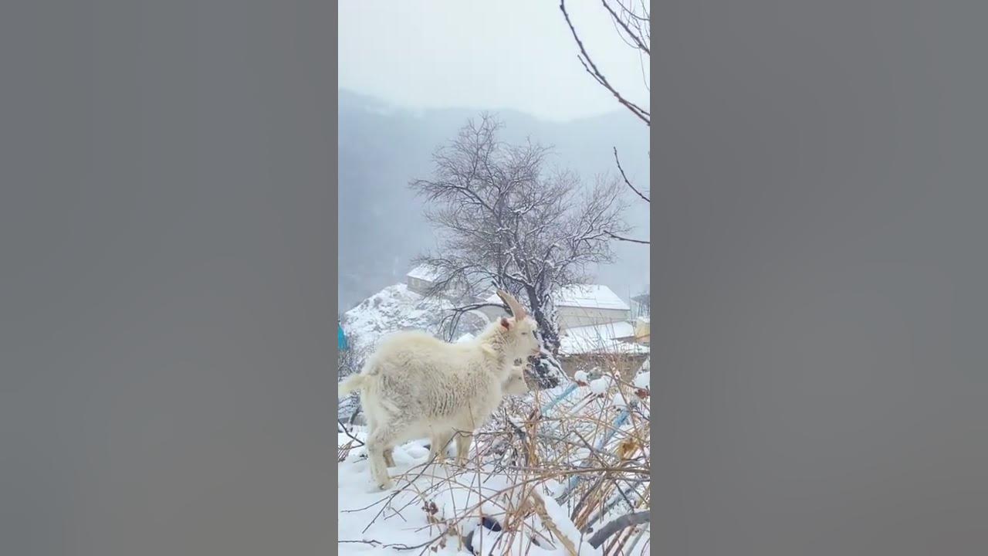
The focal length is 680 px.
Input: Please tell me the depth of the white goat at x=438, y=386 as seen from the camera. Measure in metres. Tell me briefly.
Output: I'd estimate 3.87 m.
